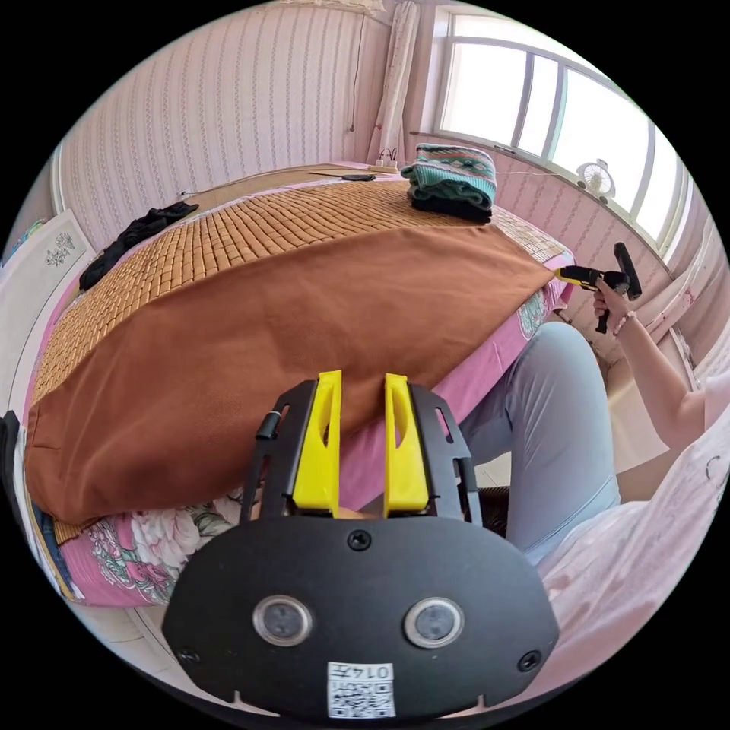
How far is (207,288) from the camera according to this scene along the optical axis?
28.1 centimetres

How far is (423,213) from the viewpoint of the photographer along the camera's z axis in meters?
0.622

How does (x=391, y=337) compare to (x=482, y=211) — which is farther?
(x=482, y=211)

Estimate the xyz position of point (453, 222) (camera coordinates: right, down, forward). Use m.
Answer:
(0.299, -0.515, 0.595)

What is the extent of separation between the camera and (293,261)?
1.048ft

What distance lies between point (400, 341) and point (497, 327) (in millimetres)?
175

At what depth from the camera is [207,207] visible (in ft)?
2.392

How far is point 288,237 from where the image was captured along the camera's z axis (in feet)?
1.505

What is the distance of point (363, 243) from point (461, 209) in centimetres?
55.2

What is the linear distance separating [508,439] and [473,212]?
2.528 feet

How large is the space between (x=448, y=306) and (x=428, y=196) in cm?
63.1

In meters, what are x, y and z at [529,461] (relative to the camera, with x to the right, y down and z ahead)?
(0.331, 0.180, 0.339)

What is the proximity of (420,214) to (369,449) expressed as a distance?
2.517ft

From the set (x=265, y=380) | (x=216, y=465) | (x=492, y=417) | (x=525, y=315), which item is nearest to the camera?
(x=216, y=465)

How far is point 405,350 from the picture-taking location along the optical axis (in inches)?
9.20

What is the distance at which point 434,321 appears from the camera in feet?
0.866

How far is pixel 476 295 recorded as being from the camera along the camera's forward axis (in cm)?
31.8

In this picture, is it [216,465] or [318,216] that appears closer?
[216,465]

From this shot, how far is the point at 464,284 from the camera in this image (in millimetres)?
330

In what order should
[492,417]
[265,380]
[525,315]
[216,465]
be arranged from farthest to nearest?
[492,417], [525,315], [265,380], [216,465]

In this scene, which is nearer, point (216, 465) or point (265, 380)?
point (216, 465)

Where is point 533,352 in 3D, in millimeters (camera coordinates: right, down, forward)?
(355, -43, 374)

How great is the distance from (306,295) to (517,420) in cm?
48.6
